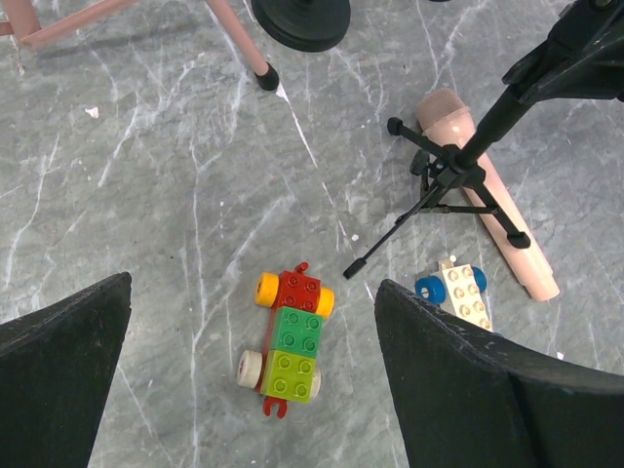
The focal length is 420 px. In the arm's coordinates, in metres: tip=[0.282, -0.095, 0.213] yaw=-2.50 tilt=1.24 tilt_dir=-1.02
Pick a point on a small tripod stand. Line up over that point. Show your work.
Small tripod stand: at (609, 54)
Spot straight below the gripper: (196, 340)
Gap right in the picture ≈ 0.196 m
Gap up in the picture ≈ 0.140 m
Picture right, in the arm's axes = (cos(yaw), sin(yaw)) = (cos(-2.50), sin(-2.50)) = (-0.801, -0.598)
Picture up, in the arm's axes = (-sin(yaw), cos(yaw)) = (0.598, -0.801)
Move = gap right * picture right + gap up * picture up = 0.196 * (-0.801, -0.598) + 0.140 * (0.598, -0.801) = (-0.073, -0.229) m
Target = tip + move = (0.282, -0.095) + (-0.073, -0.229) = (0.209, -0.324) m
Distance to move = sqrt((-0.073)^2 + (-0.229)^2) = 0.240 m
Lined up before moving (within 0.02 m)? 0.240 >= 0.02, so no
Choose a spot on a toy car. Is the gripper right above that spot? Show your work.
Toy car: at (280, 370)
Spot straight below the gripper: (196, 340)
Gap right in the picture ≈ 0.056 m
Gap up in the picture ≈ -0.025 m
Picture right, in the arm's axes = (cos(yaw), sin(yaw)) = (cos(-2.50), sin(-2.50)) = (-0.801, -0.598)
Picture up, in the arm's axes = (-sin(yaw), cos(yaw)) = (0.598, -0.801)
Move = gap right * picture right + gap up * picture up = 0.056 * (-0.801, -0.598) + (-0.025) * (0.598, -0.801) = (-0.060, -0.013) m
Target = tip + move = (0.282, -0.095) + (-0.060, -0.013) = (0.222, -0.108) m
Distance to move = sqrt((-0.060)^2 + (-0.013)^2) = 0.061 m
Lined up (within 0.02 m)? 0.061 >= 0.02, so no
